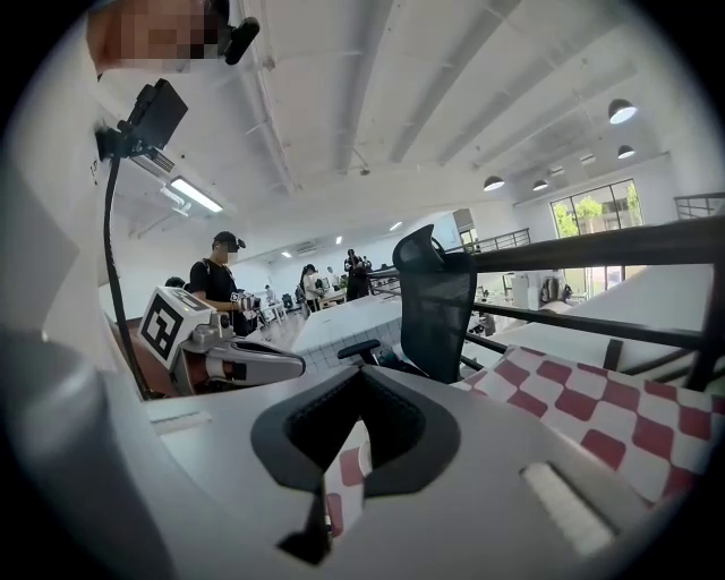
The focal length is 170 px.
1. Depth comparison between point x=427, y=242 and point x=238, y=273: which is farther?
Point x=238, y=273.
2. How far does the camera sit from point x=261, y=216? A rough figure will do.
Approx. 3.7 m.
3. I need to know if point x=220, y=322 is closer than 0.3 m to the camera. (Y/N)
Y.
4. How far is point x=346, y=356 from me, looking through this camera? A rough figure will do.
Approx. 0.9 m.
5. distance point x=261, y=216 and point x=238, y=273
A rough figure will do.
Approx. 1.7 m.
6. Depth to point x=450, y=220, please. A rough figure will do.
Approx. 4.6 m.
